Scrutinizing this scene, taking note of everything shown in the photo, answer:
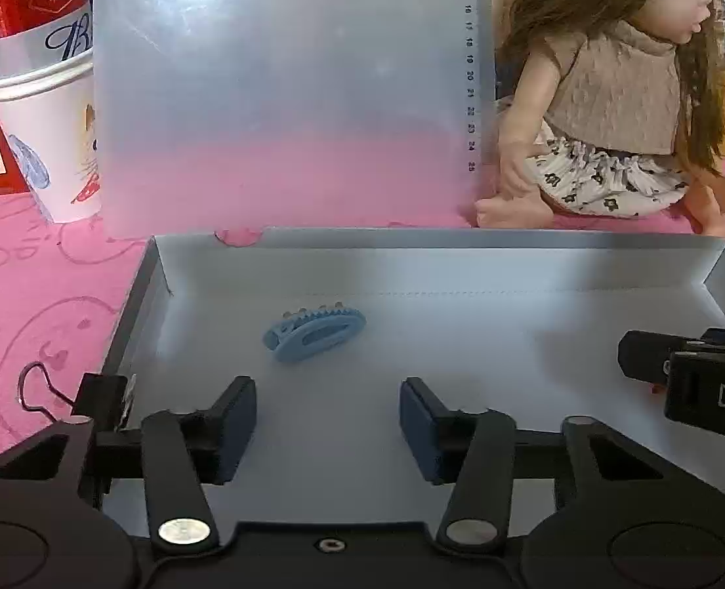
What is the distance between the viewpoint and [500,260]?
0.676 feet

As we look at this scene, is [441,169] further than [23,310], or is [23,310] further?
[441,169]

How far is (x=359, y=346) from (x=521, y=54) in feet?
0.677

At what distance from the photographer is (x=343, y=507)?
0.473 ft

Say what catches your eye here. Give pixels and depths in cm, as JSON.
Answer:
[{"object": "black binder clip", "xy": [105, 393], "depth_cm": 13.0}, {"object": "light blue hair clip", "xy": [313, 332], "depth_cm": 18.2}, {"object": "paper cup", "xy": [46, 145], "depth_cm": 21.0}, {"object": "doll", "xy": [617, 75], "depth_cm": 24.2}, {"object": "shallow white box", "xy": [439, 243], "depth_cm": 20.2}]

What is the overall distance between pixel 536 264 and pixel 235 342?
0.133m

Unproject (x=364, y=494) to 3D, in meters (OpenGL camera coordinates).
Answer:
(0.001, -0.064, -0.148)

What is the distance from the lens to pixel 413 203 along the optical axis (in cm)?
26.6

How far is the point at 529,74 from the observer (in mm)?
260

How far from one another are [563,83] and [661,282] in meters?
0.129

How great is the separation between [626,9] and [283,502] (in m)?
0.287

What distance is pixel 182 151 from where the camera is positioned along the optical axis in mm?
235

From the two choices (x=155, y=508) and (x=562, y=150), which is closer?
(x=155, y=508)

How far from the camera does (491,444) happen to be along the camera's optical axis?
0.088 m

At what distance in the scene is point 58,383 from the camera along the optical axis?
17.0cm

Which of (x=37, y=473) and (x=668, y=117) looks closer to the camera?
(x=37, y=473)

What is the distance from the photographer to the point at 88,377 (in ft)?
0.441

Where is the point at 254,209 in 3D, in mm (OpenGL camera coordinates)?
(-58, 46, -256)
